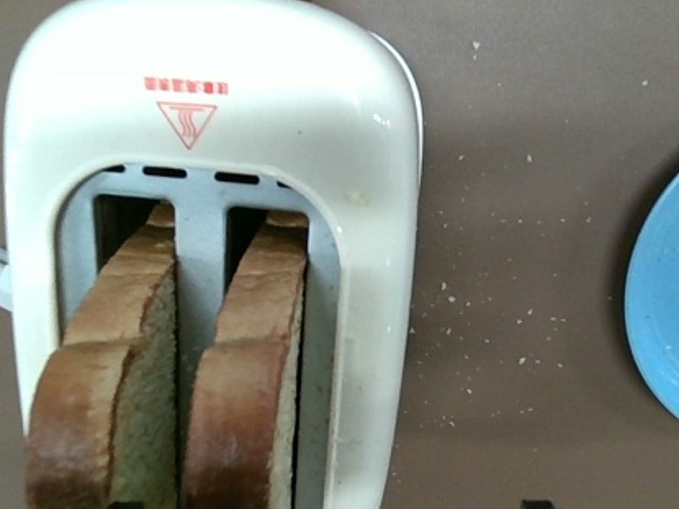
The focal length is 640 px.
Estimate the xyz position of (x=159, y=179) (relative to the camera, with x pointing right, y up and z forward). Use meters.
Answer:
(-0.054, 0.022, 0.195)

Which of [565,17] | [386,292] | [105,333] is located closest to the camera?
[105,333]

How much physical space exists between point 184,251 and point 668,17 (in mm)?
267

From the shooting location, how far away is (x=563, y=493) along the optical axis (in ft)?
1.269

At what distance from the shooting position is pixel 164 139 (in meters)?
0.186

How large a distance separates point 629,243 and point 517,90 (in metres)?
0.104

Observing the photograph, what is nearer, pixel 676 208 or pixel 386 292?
pixel 386 292

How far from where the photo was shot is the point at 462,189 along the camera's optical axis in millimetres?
343

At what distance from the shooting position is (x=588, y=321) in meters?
0.356

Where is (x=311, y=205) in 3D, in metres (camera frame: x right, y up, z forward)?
(-0.008, 0.015, 0.191)

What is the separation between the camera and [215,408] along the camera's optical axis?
0.463ft

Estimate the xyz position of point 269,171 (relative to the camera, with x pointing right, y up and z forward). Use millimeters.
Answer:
(-20, 24, 186)

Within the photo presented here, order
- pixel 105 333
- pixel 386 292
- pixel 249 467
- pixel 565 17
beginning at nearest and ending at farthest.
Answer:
pixel 249 467 → pixel 105 333 → pixel 386 292 → pixel 565 17

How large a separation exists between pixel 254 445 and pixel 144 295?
0.203 feet

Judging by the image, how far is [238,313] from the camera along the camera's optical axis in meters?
0.164

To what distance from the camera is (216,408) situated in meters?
0.141

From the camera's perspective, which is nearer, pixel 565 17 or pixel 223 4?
pixel 223 4

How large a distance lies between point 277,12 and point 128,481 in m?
0.133

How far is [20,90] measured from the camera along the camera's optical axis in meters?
0.189

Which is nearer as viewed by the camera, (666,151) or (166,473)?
(166,473)

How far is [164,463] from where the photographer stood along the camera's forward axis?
19.7 cm

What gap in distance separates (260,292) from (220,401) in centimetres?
3.9

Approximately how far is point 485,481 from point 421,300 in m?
0.128
